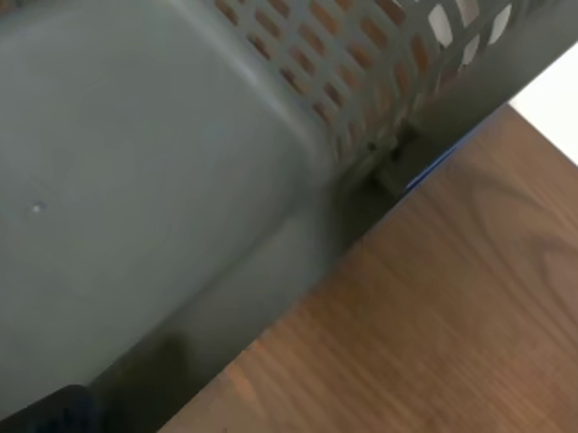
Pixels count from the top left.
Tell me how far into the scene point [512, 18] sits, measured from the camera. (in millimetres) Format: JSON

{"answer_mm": 229}

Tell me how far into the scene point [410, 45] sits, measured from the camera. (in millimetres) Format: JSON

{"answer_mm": 314}

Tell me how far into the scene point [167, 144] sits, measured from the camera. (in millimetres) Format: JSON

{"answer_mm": 401}

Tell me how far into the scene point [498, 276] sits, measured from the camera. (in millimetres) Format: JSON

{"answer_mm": 467}

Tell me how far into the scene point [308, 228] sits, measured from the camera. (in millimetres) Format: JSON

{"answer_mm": 151}

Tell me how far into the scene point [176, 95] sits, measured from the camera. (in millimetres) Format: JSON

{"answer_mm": 412}

